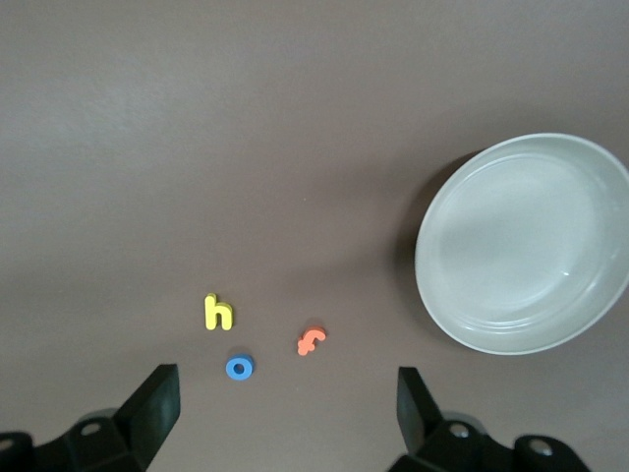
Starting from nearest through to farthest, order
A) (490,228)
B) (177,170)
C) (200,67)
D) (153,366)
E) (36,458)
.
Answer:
(36,458)
(200,67)
(177,170)
(490,228)
(153,366)

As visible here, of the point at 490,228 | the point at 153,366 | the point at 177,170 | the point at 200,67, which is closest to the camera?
the point at 200,67

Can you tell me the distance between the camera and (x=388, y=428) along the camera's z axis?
39.7 centimetres

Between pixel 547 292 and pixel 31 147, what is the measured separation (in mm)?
471

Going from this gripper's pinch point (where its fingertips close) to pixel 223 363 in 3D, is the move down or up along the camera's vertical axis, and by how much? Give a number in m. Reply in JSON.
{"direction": "down", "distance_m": 0.062}

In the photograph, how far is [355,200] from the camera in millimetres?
330

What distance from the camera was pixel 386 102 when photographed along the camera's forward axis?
309 mm

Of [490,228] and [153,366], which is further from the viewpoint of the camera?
[153,366]

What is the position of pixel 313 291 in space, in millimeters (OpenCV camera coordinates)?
(-4, 50, 351)

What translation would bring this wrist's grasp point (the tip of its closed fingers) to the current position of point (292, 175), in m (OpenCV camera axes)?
(-0.010, -0.112, 0.158)

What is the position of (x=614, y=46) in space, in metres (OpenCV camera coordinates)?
(0.240, -0.154, 0.305)

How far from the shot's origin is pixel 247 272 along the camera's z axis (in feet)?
1.13

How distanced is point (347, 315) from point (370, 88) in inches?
7.92

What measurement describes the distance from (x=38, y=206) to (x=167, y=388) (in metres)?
0.27

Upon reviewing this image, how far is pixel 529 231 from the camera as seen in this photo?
341 mm

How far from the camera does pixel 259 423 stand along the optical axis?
15.27 inches

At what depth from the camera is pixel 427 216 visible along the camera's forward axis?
12.20 inches

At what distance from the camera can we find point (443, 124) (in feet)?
1.04

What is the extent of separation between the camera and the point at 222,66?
297 mm

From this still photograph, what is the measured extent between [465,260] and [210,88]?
0.862 ft

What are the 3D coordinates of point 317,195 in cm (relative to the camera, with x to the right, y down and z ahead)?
(0.1, -3.6, 32.7)

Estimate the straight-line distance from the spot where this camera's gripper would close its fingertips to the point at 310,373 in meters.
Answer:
0.22

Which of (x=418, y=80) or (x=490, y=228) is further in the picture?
(x=490, y=228)

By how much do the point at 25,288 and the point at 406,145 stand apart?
0.36 meters

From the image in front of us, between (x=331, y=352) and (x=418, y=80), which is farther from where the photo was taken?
(x=331, y=352)

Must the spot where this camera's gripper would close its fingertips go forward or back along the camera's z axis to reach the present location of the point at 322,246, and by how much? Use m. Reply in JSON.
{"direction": "forward", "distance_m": 0.176}

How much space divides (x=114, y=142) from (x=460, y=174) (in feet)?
0.93
